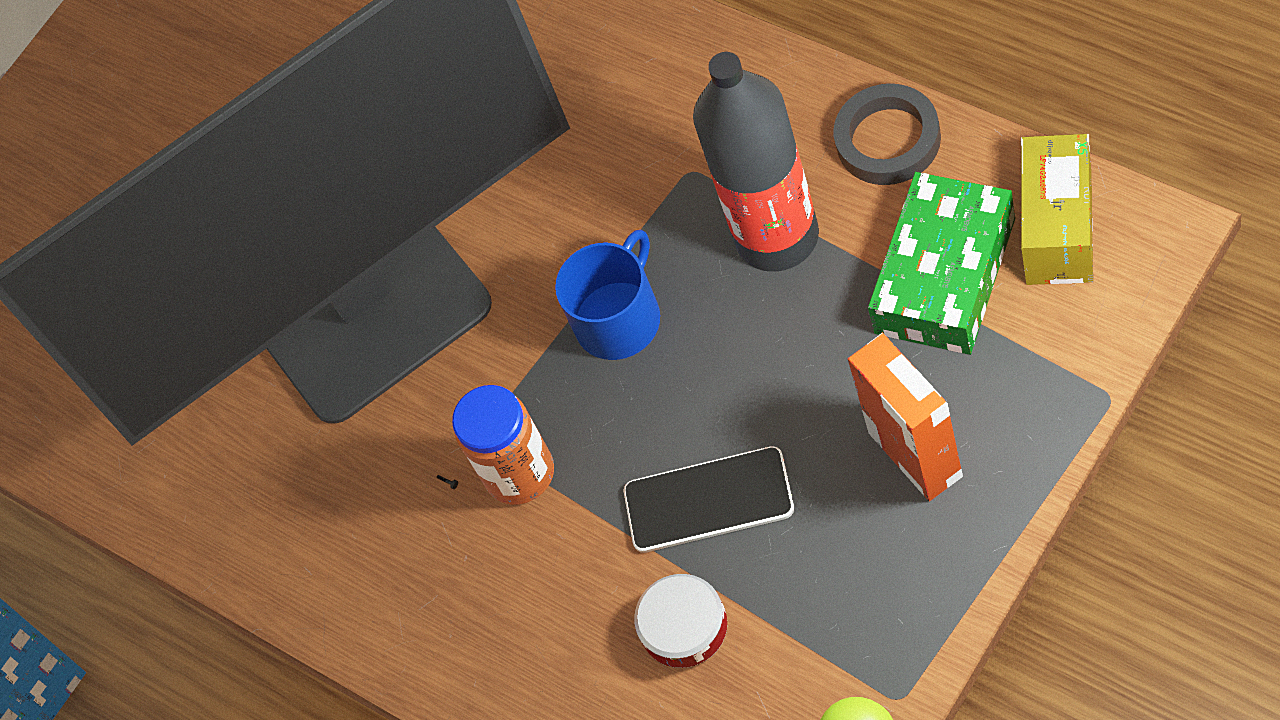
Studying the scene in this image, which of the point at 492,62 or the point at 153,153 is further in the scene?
the point at 153,153

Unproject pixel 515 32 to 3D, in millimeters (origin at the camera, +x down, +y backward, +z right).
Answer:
(-318, -2379, -121)

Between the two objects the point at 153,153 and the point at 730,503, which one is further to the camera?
the point at 153,153

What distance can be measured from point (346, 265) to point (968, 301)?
2.051ft

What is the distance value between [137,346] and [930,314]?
0.768m

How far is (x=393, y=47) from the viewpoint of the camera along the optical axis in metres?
2.287

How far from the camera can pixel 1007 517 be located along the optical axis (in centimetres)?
232.6

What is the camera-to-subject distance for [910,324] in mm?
2397

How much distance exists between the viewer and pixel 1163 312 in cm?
239.2

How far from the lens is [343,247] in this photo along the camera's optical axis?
2455 millimetres

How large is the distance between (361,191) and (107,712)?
1149 mm

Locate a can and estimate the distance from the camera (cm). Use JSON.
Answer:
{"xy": [681, 620], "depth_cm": 230.9}

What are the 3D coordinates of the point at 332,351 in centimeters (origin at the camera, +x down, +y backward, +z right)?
(-0.9, -255.5, -32.1)

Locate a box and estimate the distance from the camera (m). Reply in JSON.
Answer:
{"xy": [942, 262], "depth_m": 2.402}

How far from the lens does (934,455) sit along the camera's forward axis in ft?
7.481

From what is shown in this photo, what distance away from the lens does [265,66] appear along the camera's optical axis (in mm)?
2759

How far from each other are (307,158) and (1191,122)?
147.6 cm

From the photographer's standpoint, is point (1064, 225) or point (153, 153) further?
point (153, 153)

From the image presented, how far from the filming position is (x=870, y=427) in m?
2.369
